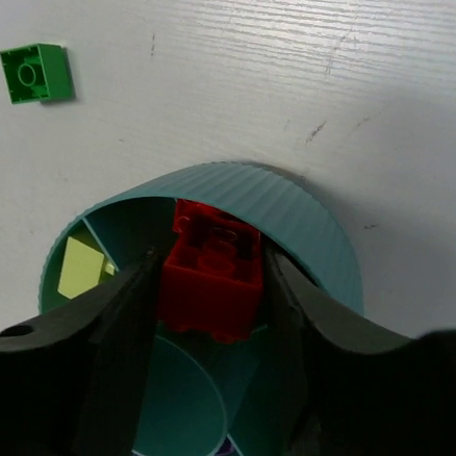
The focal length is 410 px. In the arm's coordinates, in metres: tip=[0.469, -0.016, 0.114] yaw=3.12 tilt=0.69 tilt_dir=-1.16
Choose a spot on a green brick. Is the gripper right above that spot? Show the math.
Green brick: pixel (36, 71)
Where the gripper would land: (213, 257)
Error right in the image ~ -0.144 m
Error up in the image ~ 0.072 m
Image right, in the arm's axes = (cos(yaw), sin(yaw)) = (cos(3.12), sin(3.12)) = (-1.000, 0.022)
Image up, in the arm's axes = (-sin(yaw), cos(yaw)) = (-0.022, -1.000)
Move = error right * image right + error up * image up = -0.144 * (-1.000, 0.022) + 0.072 * (-0.022, -1.000) = (0.142, -0.075) m
New position = tip + move = (0.469, -0.016) + (0.142, -0.075) = (0.611, -0.091) m
Distance to move = sqrt(0.142**2 + (-0.075)**2) = 0.161 m
Lined up (within 0.02 m)? 0.161 >= 0.02, so no
